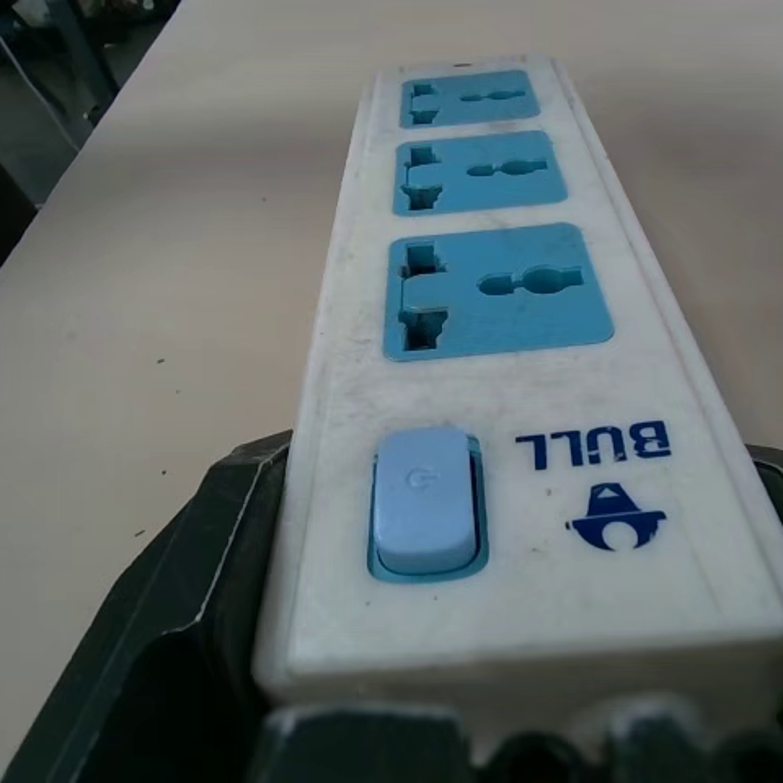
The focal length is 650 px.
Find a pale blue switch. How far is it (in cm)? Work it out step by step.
Pixel: (421, 501)
Opposite edges: (373, 504), (472, 498)
Apparent span = √((472 - 373)² + (504 - 498)²) = 99 px
Actual span ≈ 1.0 cm
Distance = focal length · actual span / apparent span = 650 · 1.0 / 99 = 6.6 cm
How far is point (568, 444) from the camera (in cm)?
7.5
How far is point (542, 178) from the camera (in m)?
0.124
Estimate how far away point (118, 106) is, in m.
0.289
